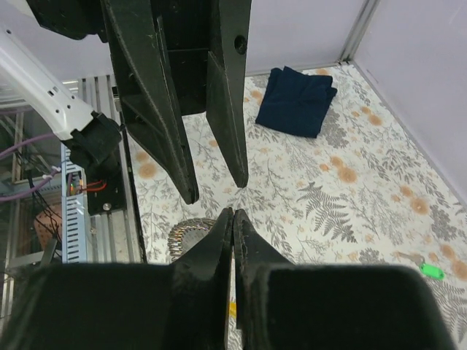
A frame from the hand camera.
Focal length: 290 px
Which side edge of the frame is the green tag seen at (432, 271) closest to: left or right?
Right.
If a printed copy of the photo were rotated by 180 degrees twice, where would the green tag seen at (432, 271) be, left or right?
Right.
